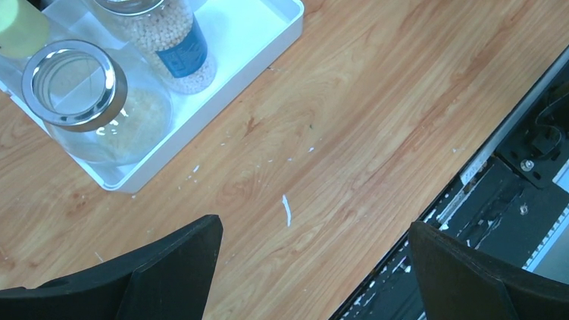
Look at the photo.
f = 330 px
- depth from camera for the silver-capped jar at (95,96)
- 0.245 m.
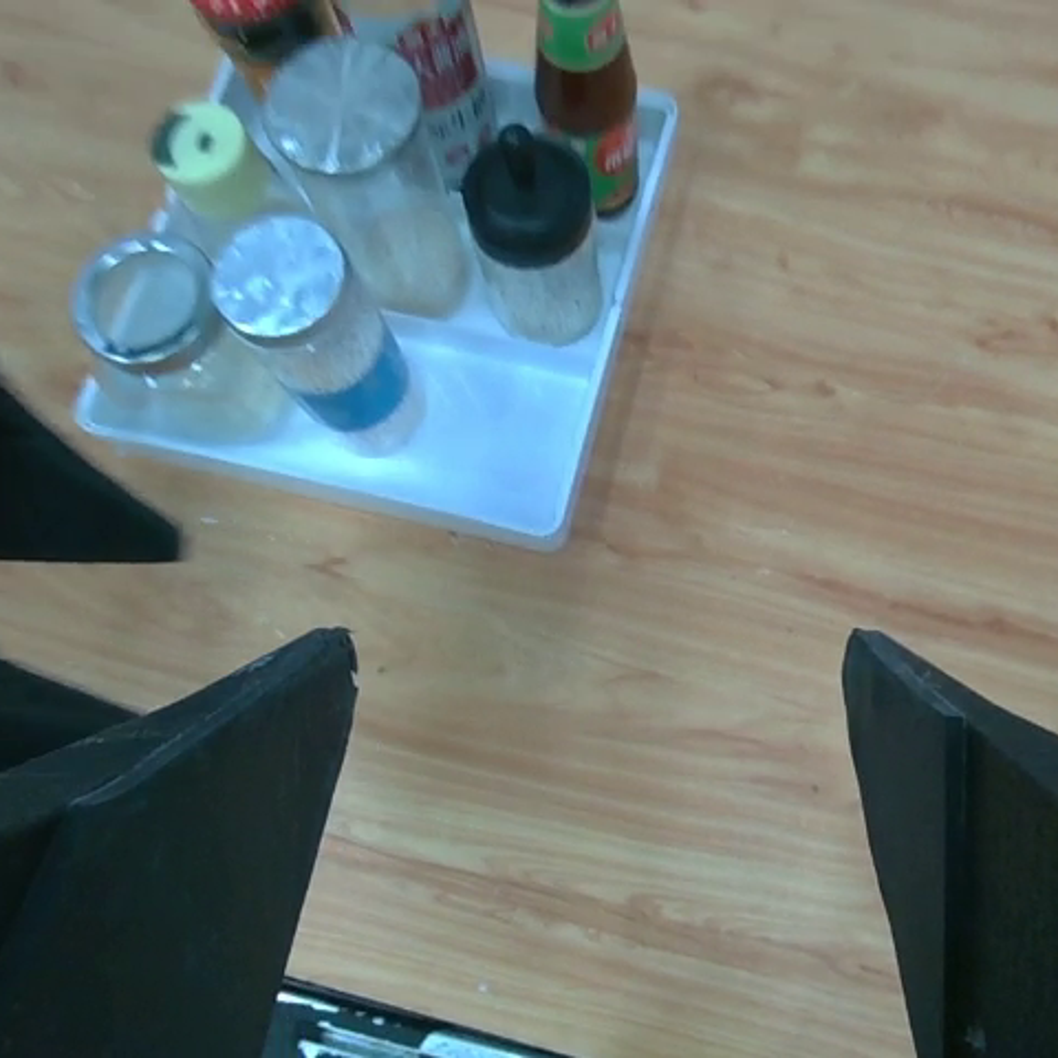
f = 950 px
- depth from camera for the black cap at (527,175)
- 0.443 m.
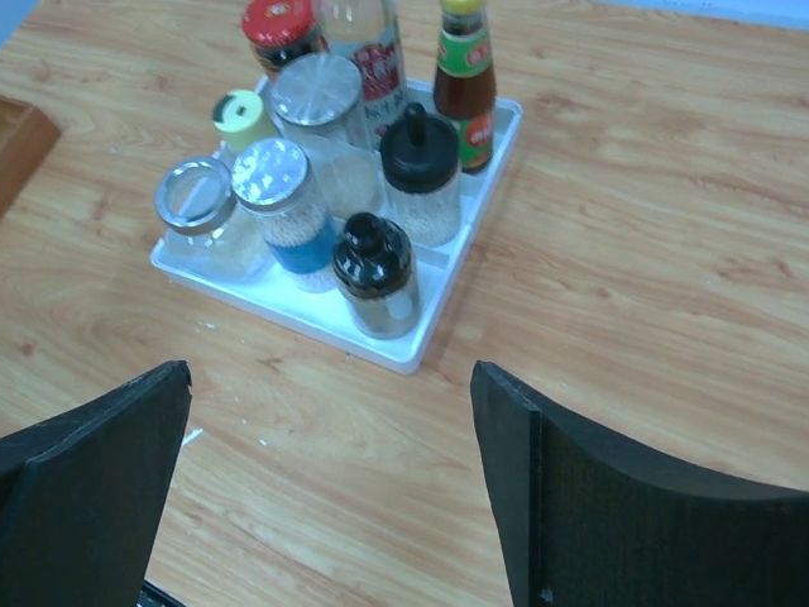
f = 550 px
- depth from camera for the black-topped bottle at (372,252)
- 0.370 m.
